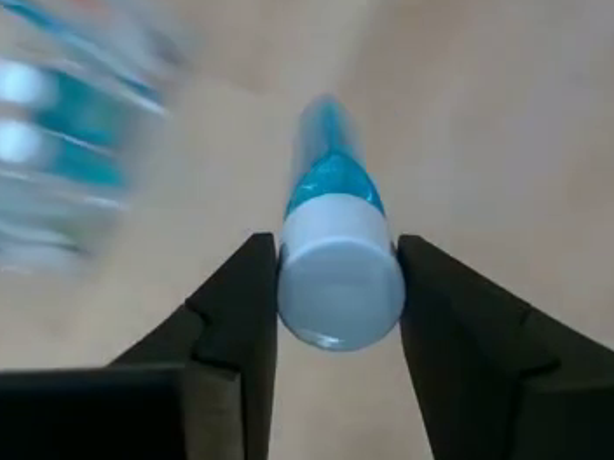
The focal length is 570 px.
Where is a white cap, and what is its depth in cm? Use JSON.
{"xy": [334, 248], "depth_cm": 9.0}
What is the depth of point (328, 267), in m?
0.09
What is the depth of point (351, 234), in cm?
9.1
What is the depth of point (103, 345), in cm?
34.8
